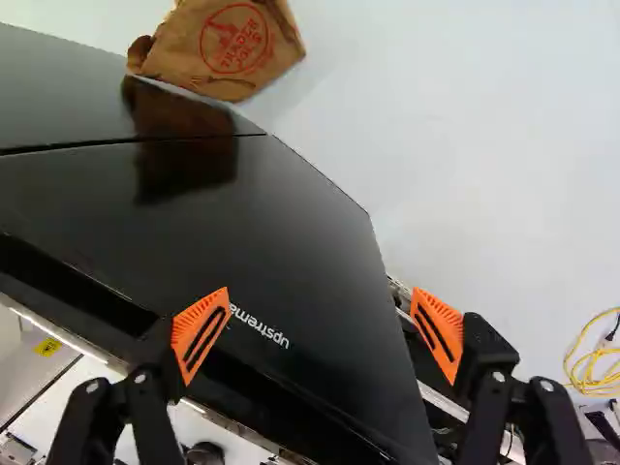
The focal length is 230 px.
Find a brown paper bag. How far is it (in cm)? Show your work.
Location: (232, 44)
Edges: (129, 51), (304, 51)
Span in the image = 304 - 129 = 175 px
Physical span ≈ 45.2 cm
Depth = focal length * physical span / span in the image = 230 * 45.2 / 175 = 59.4 cm
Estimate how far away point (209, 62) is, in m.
0.588
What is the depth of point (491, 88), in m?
0.721
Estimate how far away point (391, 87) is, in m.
0.752
